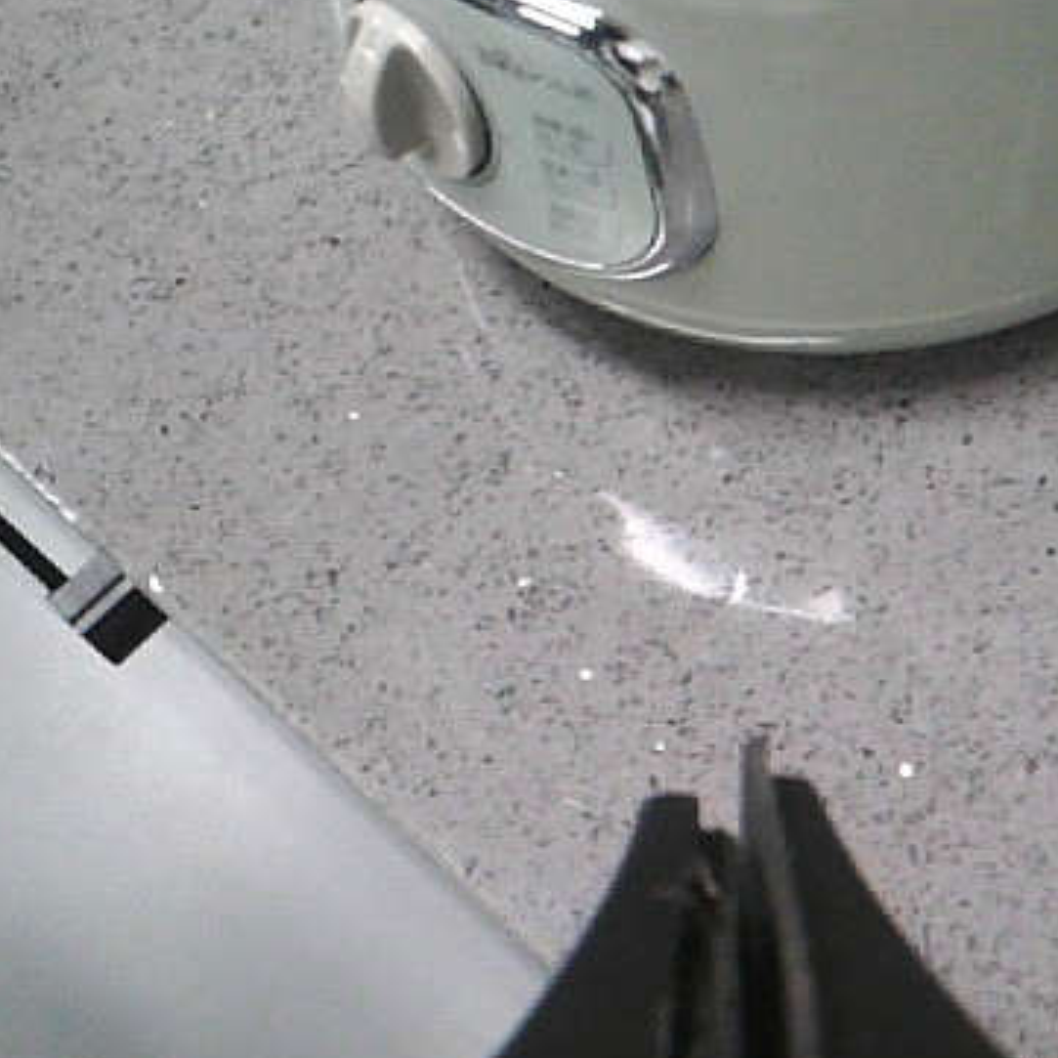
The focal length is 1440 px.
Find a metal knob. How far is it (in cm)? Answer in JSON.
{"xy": [411, 101], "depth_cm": 29.1}
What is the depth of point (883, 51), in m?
0.250
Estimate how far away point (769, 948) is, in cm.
9.1
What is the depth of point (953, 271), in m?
0.301
